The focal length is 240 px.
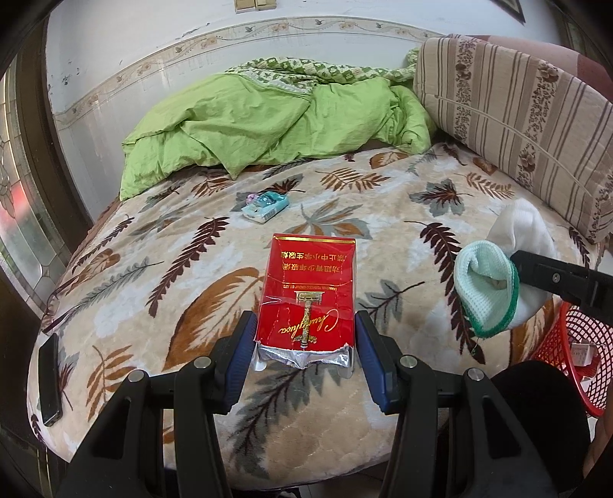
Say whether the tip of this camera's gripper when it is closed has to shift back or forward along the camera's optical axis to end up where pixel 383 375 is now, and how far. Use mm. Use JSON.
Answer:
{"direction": "back", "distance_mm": 60}

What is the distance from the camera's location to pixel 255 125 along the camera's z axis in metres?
0.572

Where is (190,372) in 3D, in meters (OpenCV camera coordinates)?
(-0.040, 0.041, 0.068)

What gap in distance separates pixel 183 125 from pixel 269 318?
26.72 inches

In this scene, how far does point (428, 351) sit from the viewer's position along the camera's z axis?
187 mm

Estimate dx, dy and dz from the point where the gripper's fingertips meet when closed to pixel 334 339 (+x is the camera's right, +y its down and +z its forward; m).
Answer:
(0.014, 0.005, -0.024)

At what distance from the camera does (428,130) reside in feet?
1.956

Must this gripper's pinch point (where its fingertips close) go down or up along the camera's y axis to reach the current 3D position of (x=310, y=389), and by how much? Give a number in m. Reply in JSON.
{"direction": "down", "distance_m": 0.079}

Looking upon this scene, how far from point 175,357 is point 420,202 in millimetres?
449

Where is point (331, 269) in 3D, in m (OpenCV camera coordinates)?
(0.015, 0.008, 0.131)

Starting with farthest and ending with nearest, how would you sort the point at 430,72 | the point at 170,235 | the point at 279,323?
the point at 430,72 > the point at 170,235 > the point at 279,323

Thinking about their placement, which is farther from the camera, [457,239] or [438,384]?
[457,239]

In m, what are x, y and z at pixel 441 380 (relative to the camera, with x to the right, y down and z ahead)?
(0.049, 0.045, 0.066)

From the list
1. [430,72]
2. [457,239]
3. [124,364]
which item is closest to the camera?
[124,364]

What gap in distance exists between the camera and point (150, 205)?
1.799 feet

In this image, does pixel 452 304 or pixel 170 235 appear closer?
pixel 452 304

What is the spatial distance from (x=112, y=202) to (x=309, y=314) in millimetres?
967

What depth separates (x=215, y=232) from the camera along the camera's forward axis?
398mm

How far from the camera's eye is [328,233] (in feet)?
1.176

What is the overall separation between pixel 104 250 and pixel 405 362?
2.048 feet

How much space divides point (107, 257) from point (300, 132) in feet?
2.040

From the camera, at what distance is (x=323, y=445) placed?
14.2cm

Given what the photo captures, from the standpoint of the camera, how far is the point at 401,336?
20.3cm

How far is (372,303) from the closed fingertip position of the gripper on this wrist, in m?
0.131

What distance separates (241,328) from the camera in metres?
0.100

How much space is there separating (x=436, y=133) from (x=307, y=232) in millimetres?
703
